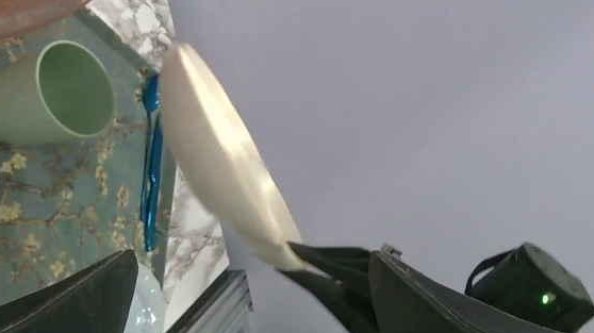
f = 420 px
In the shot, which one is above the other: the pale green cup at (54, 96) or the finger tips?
the pale green cup at (54, 96)
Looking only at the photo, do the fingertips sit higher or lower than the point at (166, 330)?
higher
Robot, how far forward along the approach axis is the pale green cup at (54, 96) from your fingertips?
9.5 inches
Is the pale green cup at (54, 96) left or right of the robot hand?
left
